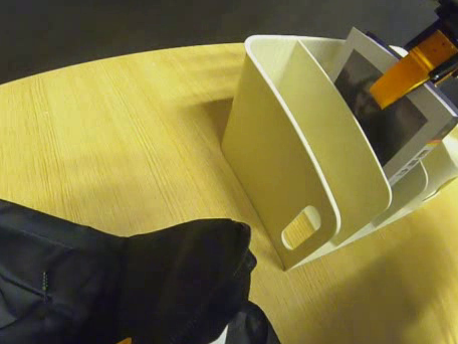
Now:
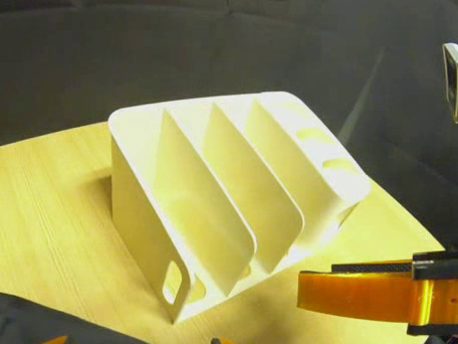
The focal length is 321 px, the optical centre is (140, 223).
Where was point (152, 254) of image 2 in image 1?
[279, 195]
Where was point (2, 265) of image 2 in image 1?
[101, 193]
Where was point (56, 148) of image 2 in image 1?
[154, 69]
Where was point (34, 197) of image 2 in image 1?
[134, 120]
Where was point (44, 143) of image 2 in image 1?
[139, 63]
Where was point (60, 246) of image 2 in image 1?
[168, 176]
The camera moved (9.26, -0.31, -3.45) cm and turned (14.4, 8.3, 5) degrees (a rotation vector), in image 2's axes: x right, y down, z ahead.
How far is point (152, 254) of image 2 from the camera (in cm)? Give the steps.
In image 1: (279, 195)
Lens distortion: too large to triangulate
Depth by eye ~ 39.0 cm
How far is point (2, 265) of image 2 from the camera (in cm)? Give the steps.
In image 1: (101, 193)
Lens distortion: too large to triangulate
Depth by eye ~ 44.0 cm
